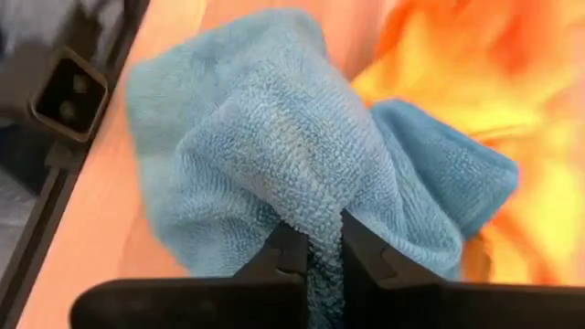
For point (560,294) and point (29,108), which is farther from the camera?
point (29,108)
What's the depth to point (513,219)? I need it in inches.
6.0 in
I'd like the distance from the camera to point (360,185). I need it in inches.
3.9 in
